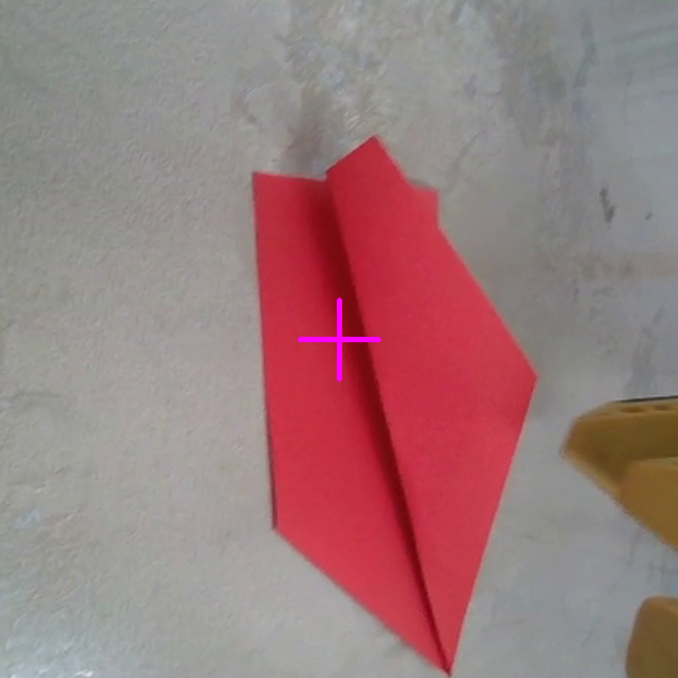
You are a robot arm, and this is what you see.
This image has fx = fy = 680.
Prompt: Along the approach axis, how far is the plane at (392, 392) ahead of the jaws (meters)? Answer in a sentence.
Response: The approach depth from the fingertips to the plane at (392, 392) is about 0.121 m.

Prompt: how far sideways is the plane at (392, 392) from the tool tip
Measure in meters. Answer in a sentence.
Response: With respect to the gripper tips, the lateral displacement of the plane at (392, 392) is 0.031 m to the right.

